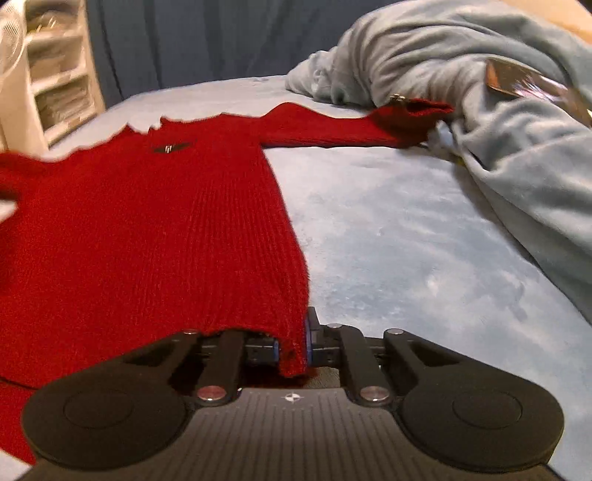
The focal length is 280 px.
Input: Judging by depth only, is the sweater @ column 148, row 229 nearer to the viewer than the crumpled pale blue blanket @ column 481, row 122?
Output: yes
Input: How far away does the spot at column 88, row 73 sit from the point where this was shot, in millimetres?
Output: Its depth is about 901 millimetres.
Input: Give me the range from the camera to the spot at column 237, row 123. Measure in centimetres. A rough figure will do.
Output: Depth: 46 centimetres.
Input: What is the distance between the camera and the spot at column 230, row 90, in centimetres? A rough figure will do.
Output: Around 89 centimetres.
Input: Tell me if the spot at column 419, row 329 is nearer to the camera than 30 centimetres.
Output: yes
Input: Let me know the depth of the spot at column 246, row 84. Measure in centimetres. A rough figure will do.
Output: Roughly 94 centimetres.
